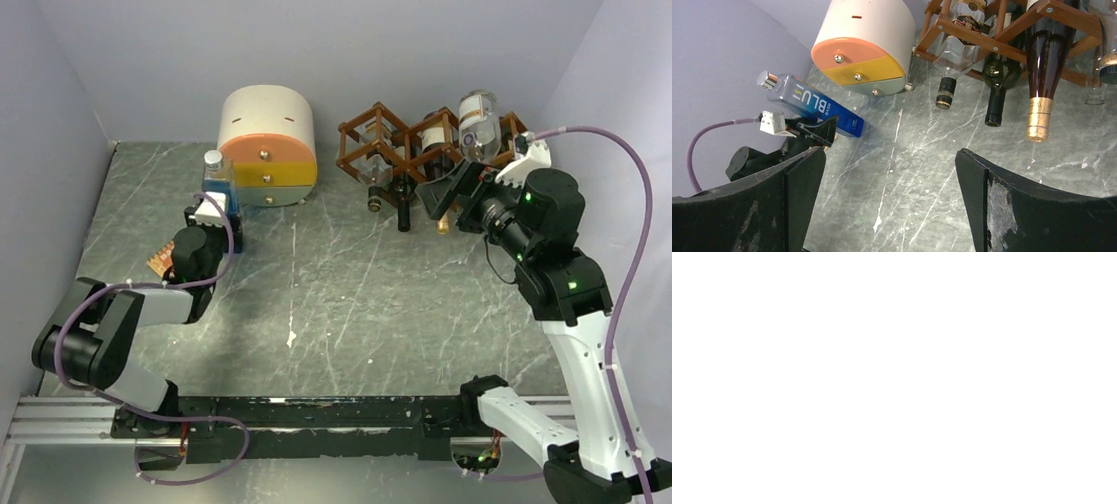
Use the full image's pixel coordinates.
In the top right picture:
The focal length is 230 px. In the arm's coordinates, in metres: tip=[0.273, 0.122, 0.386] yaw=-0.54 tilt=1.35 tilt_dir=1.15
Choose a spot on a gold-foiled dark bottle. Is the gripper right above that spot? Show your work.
Gold-foiled dark bottle: pixel (1041, 79)
Going straight down, the gripper lands at: (988, 207)
Error right in the image: about 0.129 m
Error up in the image: about 0.161 m
Image right, in the arm's axes = (cos(yaw), sin(yaw)) = (cos(-0.54), sin(-0.54)) = (0.858, -0.514)
Image up, in the arm's axes = (-sin(yaw), cos(yaw)) = (0.514, 0.858)
Move = error right * image right + error up * image up = 0.129 * (0.858, -0.514) + 0.161 * (0.514, 0.858) = (0.193, 0.072) m
New position = tip + move = (0.273, 0.122) + (0.193, 0.072) = (0.466, 0.194) m
Distance to move = sqrt(0.193^2 + 0.072^2) = 0.206 m
Lined up (within 0.02 m)? 0.206 >= 0.02, so no
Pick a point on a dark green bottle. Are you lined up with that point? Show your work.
Dark green bottle: pixel (997, 79)
Going straight down, the gripper lands at: (988, 207)
Error right in the image: about 0.069 m
Error up in the image: about 0.220 m
Image right, in the arm's axes = (cos(yaw), sin(yaw)) = (cos(-0.54), sin(-0.54)) = (0.858, -0.514)
Image up, in the arm's axes = (-sin(yaw), cos(yaw)) = (0.514, 0.858)
Move = error right * image right + error up * image up = 0.069 * (0.858, -0.514) + 0.220 * (0.514, 0.858) = (0.172, 0.153) m
New position = tip + move = (0.273, 0.122) + (0.172, 0.153) = (0.445, 0.275) m
Distance to move = sqrt(0.172^2 + 0.153^2) = 0.230 m
Lined up (within 0.02 m)? 0.230 >= 0.02, so no
